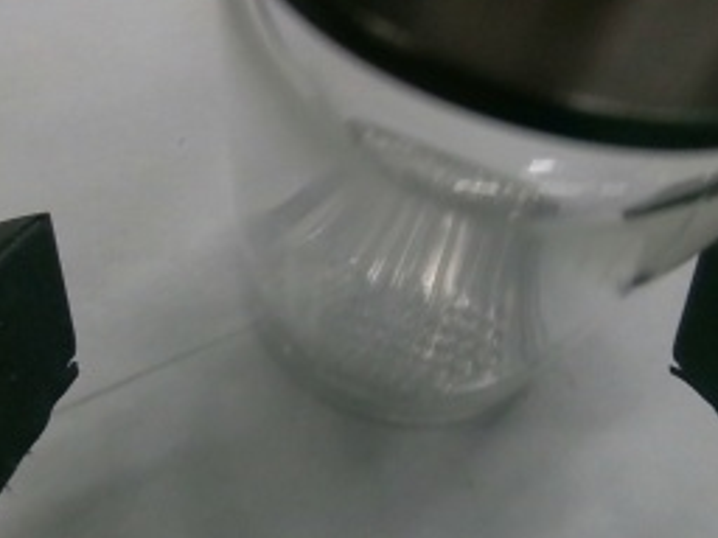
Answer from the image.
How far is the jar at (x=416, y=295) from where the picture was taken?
140 mm.
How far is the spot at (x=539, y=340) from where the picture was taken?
139 mm.
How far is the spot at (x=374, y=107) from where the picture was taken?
157 mm.
